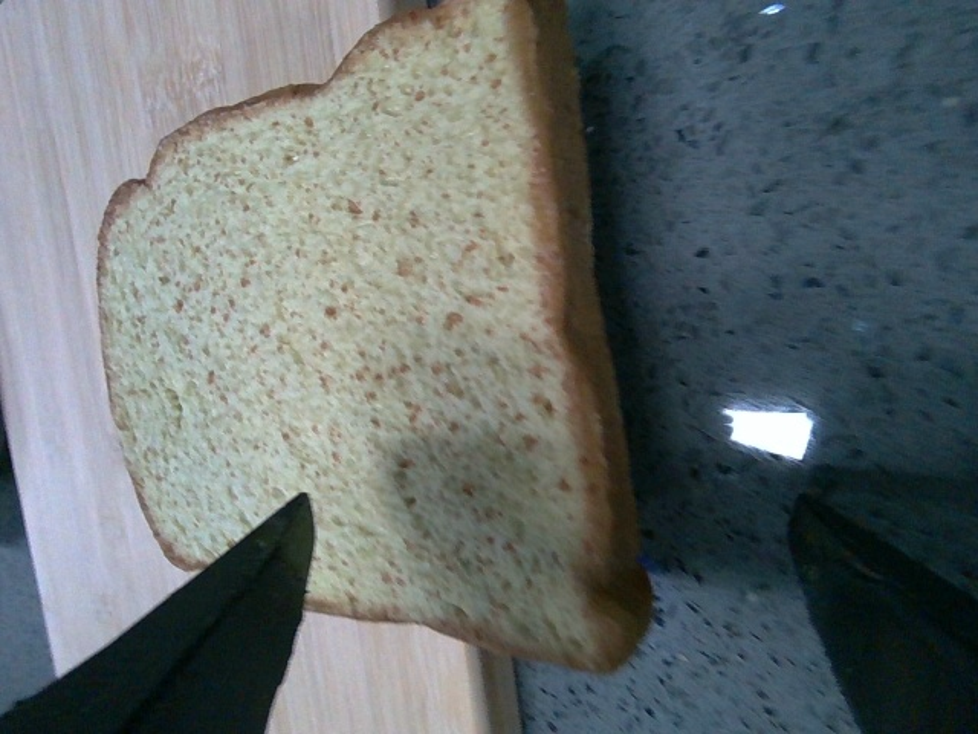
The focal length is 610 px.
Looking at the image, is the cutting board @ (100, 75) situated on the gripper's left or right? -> Left
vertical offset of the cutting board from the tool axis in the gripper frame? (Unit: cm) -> 5.7 cm up
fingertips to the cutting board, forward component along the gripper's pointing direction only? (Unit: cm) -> 12.7 cm
